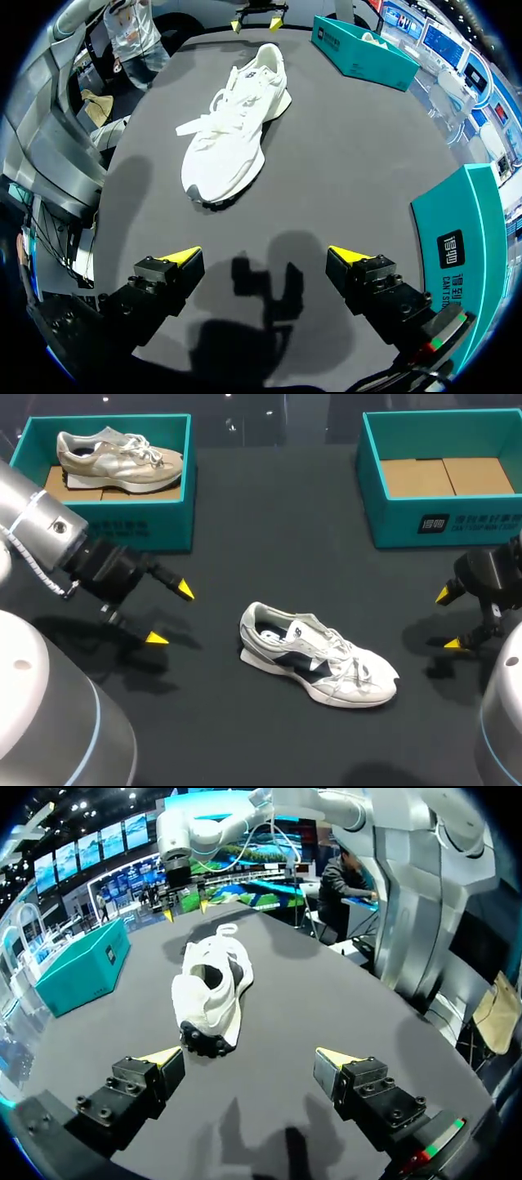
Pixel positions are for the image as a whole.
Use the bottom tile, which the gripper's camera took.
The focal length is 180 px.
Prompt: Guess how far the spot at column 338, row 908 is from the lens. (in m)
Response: 1.362 m.

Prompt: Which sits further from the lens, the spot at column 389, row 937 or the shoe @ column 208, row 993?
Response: The spot at column 389, row 937.

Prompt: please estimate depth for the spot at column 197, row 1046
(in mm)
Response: 225 mm.

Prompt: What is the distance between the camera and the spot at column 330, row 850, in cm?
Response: 346.3 cm.

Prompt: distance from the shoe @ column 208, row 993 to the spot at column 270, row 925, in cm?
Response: 49.5 cm.

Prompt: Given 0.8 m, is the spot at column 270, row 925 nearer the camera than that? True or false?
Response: True.

